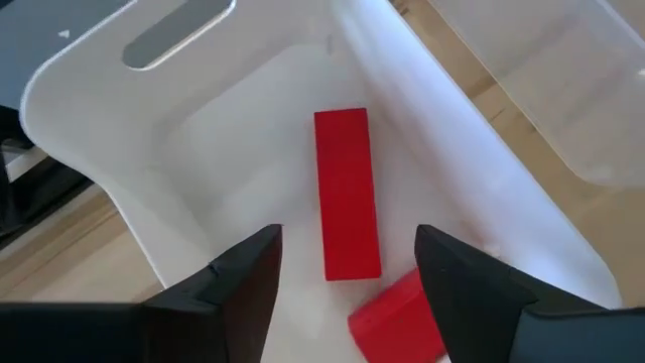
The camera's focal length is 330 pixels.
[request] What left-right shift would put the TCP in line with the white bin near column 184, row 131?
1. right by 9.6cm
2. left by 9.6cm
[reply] 2
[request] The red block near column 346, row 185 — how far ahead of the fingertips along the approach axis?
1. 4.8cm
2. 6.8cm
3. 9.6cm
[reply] 2
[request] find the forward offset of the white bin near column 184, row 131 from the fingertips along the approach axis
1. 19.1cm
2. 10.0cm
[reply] 2
